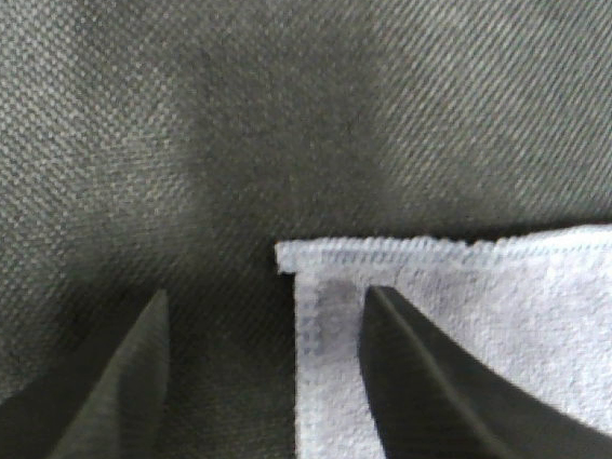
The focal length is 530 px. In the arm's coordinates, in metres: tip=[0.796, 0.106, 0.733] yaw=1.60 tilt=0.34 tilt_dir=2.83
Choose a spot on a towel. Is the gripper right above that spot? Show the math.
Towel: pixel (523, 301)
Spot straight below the gripper: (261, 321)
Error right in the image ≈ 0.063 m
Error up in the image ≈ 0.004 m
Image right, in the arm's axes = (cos(yaw), sin(yaw)) = (cos(1.60), sin(1.60)) = (-0.029, 1.000)
Image up, in the arm's axes = (-sin(yaw), cos(yaw)) = (-1.000, -0.029)
Move = error right × image right + error up × image up = 0.063 × (-0.029, 1.000) + 0.004 × (-1.000, -0.029) = (-0.006, 0.063) m
Goal = tip + move = (0.796, 0.106) + (-0.006, 0.063) = (0.790, 0.169) m
Length of the move = √((-0.006)² + 0.063²) = 0.063 m
Lined up (within 0.02 m)? 0.063 ≥ 0.02, so no
